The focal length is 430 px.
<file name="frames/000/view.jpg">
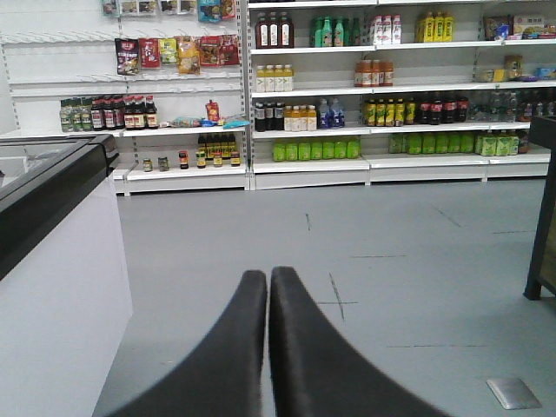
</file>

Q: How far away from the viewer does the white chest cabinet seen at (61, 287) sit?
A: Its depth is about 0.77 m.
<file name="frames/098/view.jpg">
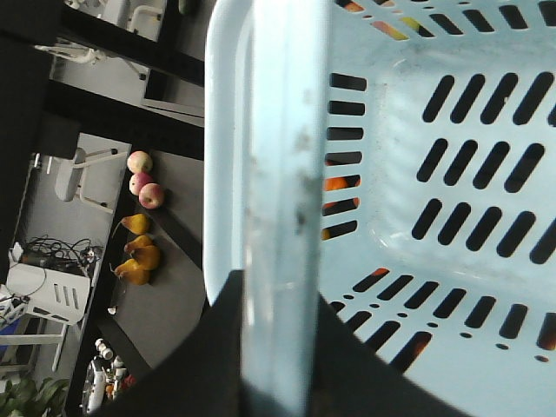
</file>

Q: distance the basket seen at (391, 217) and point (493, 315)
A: approx 0.09 m
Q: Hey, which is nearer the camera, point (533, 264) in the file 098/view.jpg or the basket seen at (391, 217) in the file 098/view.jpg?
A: point (533, 264) in the file 098/view.jpg
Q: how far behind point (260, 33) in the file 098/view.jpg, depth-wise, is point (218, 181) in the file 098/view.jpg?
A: Something like 0.16 m.
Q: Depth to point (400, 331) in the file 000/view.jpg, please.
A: I'd say 1.58 m.
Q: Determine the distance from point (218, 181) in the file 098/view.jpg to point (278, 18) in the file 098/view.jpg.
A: 0.17 m or so.
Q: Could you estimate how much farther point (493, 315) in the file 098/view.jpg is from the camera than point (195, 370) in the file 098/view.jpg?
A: Roughly 0.17 m farther from the camera.
